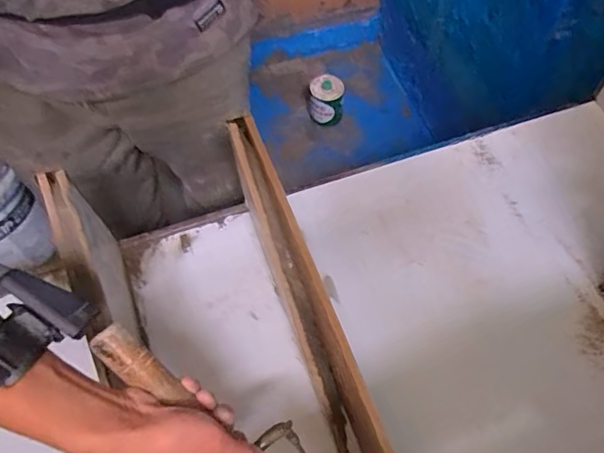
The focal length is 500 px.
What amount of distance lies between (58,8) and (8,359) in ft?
0.966

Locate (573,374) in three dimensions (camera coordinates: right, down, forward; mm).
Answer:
(339, 185, 596)

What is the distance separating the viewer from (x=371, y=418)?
418 millimetres

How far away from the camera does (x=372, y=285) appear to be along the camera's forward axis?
68.4cm

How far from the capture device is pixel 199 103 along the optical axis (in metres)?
0.679

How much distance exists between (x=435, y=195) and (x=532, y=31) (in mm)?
498

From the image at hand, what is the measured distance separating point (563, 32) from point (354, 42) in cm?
94.3

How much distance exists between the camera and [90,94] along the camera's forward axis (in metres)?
0.578

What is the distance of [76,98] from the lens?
0.577 meters

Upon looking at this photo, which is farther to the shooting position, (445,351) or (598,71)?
(598,71)

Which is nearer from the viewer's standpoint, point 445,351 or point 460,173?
point 445,351

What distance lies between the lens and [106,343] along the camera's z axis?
16.35 inches

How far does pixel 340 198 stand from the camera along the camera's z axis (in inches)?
28.82

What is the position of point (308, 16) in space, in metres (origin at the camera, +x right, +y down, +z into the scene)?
(0.022, -0.639, 1.549)

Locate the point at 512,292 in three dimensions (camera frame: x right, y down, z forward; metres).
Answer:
(0.284, 0.089, 0.655)

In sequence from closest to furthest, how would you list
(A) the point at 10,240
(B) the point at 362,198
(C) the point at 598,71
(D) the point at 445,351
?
(D) the point at 445,351, (B) the point at 362,198, (C) the point at 598,71, (A) the point at 10,240

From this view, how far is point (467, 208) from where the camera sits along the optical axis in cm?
71.5

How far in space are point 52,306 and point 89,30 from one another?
269 millimetres

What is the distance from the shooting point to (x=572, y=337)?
0.618 meters

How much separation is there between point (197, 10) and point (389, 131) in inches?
45.70

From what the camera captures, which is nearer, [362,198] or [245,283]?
[245,283]

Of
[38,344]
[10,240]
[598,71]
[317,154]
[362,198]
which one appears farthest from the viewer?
[317,154]

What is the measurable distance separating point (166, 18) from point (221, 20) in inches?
2.75
